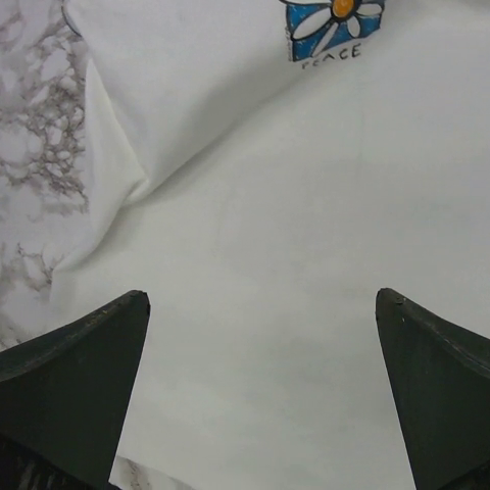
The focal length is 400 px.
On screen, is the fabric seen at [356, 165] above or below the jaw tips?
above
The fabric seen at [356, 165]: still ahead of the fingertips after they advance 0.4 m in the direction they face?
no
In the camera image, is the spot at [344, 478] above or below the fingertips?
below
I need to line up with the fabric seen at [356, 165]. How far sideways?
right: 68 mm
